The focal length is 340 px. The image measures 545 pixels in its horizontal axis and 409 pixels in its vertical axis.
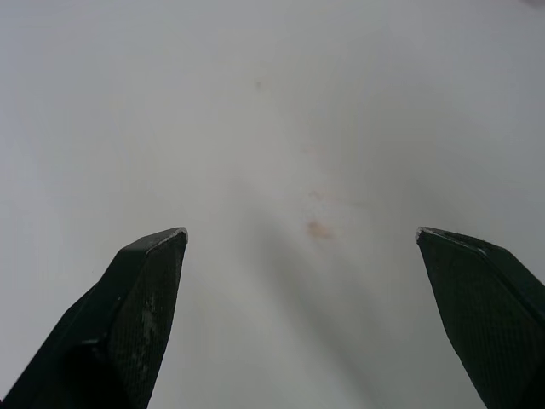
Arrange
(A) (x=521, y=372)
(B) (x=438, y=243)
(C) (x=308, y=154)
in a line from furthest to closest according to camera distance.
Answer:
(C) (x=308, y=154) → (B) (x=438, y=243) → (A) (x=521, y=372)

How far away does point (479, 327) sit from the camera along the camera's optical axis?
0.071 m

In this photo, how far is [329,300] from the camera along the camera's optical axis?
0.496 ft

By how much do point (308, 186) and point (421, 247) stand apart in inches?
2.76

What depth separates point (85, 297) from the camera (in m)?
0.064

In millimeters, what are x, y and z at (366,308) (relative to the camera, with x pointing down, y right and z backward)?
(44, 40, -145)

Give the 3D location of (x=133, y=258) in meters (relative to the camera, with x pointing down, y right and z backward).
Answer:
(0.011, -0.030, -0.071)

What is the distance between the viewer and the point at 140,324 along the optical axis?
6.5 cm

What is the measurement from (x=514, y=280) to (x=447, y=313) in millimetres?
24

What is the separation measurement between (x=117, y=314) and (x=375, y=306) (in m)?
0.113

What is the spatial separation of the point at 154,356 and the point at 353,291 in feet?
0.320

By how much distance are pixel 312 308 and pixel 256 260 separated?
34 mm

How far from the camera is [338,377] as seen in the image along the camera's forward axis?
14.2 centimetres

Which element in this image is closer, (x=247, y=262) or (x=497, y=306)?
(x=497, y=306)

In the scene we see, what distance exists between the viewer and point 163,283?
7.9cm

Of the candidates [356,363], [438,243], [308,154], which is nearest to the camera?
[438,243]

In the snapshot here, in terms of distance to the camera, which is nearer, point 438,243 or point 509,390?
point 509,390

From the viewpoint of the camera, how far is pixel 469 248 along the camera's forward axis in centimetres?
7.5

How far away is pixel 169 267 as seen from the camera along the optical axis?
85 millimetres

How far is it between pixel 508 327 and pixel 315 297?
0.312ft

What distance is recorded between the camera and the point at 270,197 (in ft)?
0.533

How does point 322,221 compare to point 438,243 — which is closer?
point 438,243

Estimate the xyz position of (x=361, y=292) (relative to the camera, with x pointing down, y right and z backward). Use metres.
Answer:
(0.038, 0.039, -0.147)
